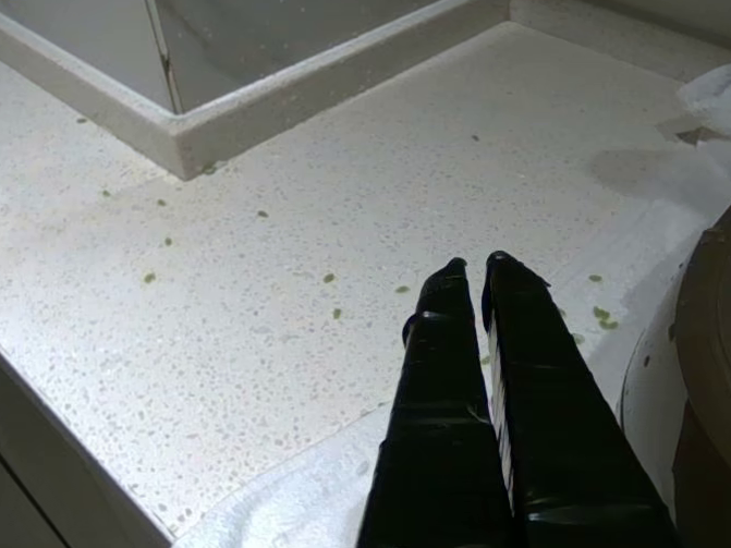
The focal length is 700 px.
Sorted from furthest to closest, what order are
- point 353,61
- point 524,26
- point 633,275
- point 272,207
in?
point 524,26
point 353,61
point 272,207
point 633,275

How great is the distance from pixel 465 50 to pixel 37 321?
18.14 inches

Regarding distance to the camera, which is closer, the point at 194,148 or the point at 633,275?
the point at 633,275

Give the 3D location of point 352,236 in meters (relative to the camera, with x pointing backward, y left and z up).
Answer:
(-0.488, 0.007, 0.024)

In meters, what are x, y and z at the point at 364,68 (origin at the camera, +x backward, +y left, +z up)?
(-0.632, -0.001, 0.180)

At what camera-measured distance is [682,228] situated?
1.527 ft

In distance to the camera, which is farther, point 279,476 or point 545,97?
point 545,97

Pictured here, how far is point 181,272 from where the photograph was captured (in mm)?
470

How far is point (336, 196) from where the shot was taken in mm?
524

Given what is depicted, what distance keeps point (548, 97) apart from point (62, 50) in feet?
1.353

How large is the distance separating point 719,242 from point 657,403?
0.156ft

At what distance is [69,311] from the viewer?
1.478 feet

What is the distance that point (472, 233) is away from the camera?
0.483 m

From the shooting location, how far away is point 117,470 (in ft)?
1.190

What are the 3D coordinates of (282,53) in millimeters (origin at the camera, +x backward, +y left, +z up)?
(-577, 64, 174)

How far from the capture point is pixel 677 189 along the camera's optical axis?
50.3cm

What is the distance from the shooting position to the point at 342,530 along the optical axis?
0.320m

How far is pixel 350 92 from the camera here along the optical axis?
62.8 centimetres

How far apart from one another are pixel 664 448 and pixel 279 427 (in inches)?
9.63

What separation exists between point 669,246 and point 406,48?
1.064 feet

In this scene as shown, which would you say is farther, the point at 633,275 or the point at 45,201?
the point at 45,201

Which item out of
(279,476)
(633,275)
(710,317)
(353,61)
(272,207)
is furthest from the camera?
(353,61)

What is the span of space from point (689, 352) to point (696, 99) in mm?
445
